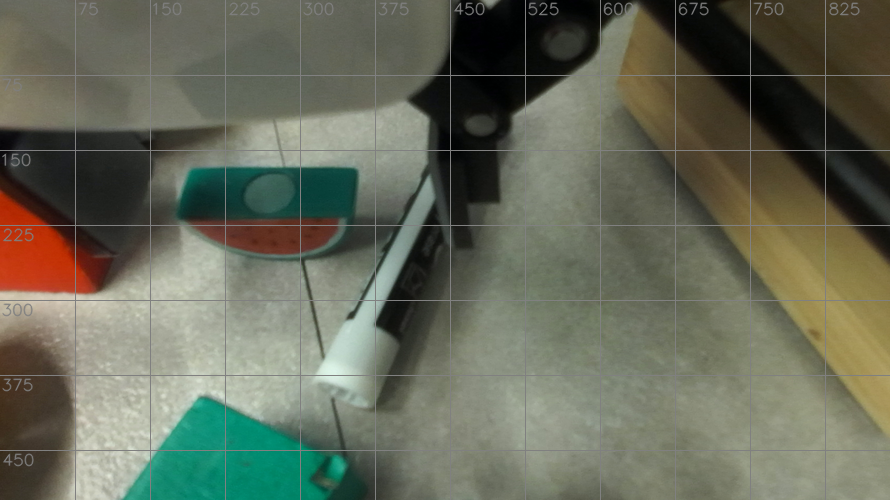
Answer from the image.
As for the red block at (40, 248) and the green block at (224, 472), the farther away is the red block.
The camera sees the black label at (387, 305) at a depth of 161 mm.
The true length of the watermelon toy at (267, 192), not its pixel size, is 52 mm.
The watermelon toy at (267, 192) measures 29 mm across.
